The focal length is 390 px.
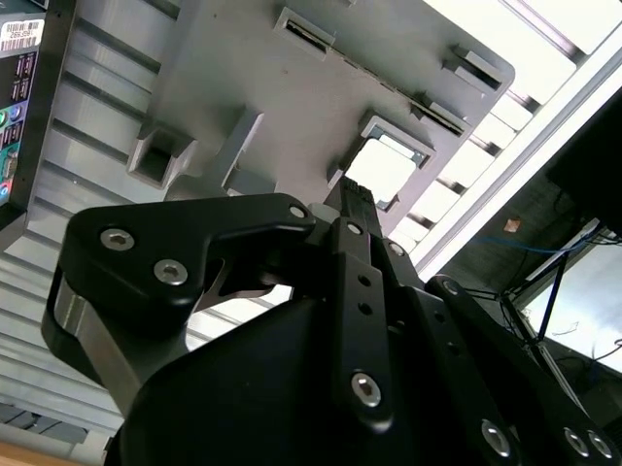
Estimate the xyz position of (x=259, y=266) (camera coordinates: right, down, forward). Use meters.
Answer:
(-0.015, 0.011, 0.118)

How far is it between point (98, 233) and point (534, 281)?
1407mm

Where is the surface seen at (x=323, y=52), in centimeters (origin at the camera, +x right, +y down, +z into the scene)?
(0.8, -11.0, 23.7)

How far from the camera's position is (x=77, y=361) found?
0.086 meters

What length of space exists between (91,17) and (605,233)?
4.228ft

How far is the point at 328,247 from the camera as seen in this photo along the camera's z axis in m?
0.116

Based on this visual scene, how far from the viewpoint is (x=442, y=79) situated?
10.51 inches

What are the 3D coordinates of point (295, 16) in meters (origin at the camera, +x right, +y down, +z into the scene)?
(-0.008, -0.127, 0.226)

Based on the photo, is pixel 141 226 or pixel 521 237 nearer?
pixel 141 226

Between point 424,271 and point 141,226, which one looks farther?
point 424,271

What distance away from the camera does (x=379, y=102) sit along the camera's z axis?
27.6 centimetres

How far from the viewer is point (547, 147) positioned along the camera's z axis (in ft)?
0.976

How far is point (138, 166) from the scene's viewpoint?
27.2cm

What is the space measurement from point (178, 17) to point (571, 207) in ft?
4.530

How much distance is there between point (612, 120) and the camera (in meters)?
1.081

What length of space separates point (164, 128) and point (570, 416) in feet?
0.943

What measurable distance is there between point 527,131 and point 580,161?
1.043 m

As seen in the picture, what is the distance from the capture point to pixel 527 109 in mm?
284

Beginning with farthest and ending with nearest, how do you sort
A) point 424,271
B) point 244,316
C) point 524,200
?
1. point 524,200
2. point 244,316
3. point 424,271

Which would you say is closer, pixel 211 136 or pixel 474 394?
pixel 474 394

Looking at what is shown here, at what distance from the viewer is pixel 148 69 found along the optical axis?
27.3 centimetres

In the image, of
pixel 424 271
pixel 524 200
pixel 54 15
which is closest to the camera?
pixel 54 15

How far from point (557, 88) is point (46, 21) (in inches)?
13.72
